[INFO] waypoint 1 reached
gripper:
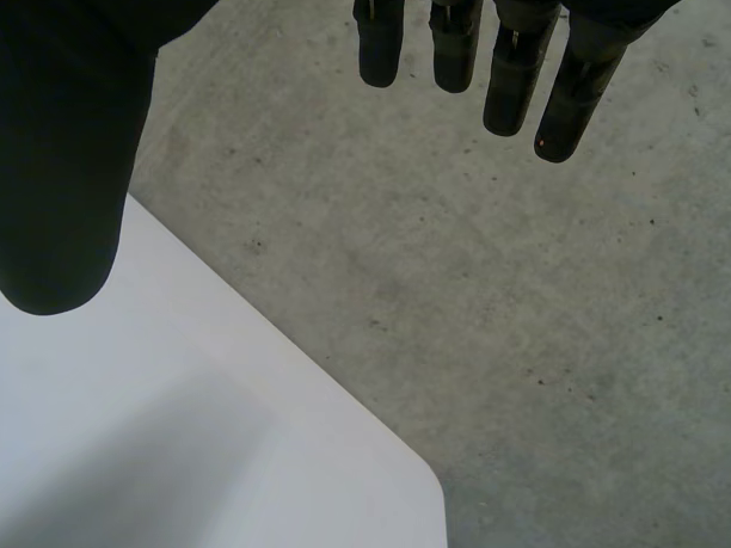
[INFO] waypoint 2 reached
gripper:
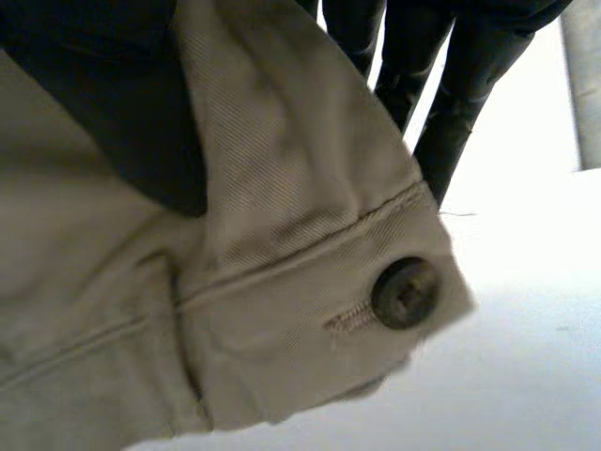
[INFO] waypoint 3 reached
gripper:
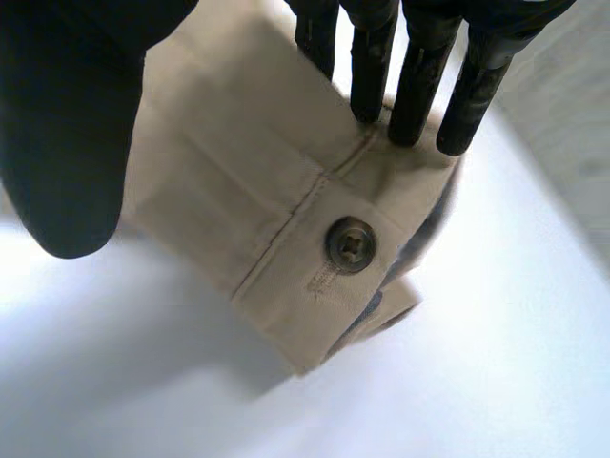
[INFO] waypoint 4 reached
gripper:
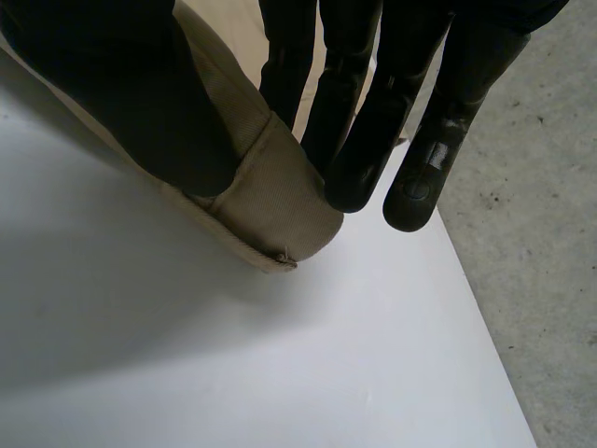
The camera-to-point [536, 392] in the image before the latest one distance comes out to 13.3 in.
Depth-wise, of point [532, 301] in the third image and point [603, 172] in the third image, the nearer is point [532, 301] in the third image.
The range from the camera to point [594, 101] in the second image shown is 25.6 in.
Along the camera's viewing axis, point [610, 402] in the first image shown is 26.5 in out.
